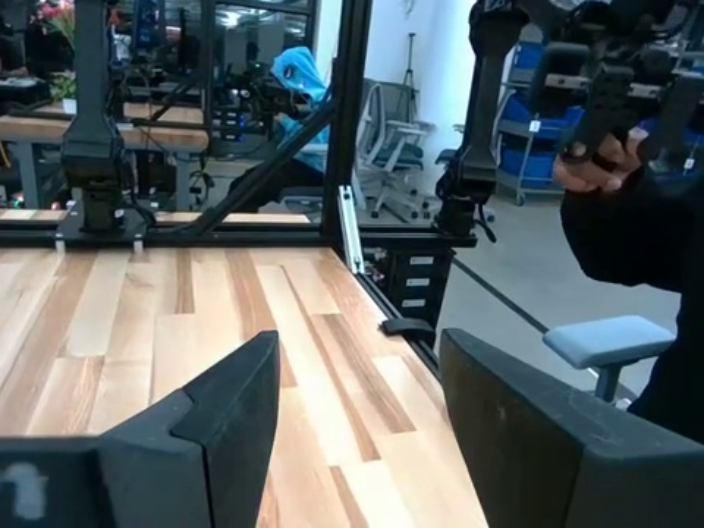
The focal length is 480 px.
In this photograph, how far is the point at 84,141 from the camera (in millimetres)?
642

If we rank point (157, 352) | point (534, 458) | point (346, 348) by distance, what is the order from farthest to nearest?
point (346, 348) → point (157, 352) → point (534, 458)

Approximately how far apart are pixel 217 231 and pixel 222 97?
5.513ft

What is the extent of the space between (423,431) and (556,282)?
3.071 m

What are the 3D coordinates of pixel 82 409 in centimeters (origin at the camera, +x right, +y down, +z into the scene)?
(-22.3, 12.1, 37.6)

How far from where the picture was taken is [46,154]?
5.966 feet

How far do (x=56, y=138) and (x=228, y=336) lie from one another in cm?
161.4

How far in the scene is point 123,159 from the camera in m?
0.666

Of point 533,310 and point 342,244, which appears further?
point 533,310

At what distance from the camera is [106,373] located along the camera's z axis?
424 millimetres

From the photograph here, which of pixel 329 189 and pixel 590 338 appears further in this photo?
pixel 329 189

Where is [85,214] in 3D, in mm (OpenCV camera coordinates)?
(-396, -73, 679)

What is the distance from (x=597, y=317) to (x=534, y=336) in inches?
21.82

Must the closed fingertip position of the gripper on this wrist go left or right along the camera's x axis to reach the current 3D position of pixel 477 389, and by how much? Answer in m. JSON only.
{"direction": "right", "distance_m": 0.020}

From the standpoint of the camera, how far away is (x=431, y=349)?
546 millimetres

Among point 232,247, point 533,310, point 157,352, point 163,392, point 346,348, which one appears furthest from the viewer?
point 533,310

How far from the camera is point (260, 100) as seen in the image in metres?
2.064

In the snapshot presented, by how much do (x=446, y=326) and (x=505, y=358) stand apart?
2.466m

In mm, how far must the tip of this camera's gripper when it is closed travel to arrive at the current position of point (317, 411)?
329

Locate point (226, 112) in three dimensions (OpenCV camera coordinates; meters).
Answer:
(-0.598, -0.721, 2.225)

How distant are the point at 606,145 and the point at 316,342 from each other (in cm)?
33.7

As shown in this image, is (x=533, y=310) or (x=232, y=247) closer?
(x=232, y=247)

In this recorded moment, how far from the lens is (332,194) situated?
780 millimetres

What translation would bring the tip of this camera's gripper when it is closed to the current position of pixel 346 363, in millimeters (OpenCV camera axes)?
(-9, 83, 384)

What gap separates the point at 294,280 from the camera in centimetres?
66.7

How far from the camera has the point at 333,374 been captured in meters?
0.471

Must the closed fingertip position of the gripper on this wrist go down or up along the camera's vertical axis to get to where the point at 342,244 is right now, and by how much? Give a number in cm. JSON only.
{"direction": "up", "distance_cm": 5.2}
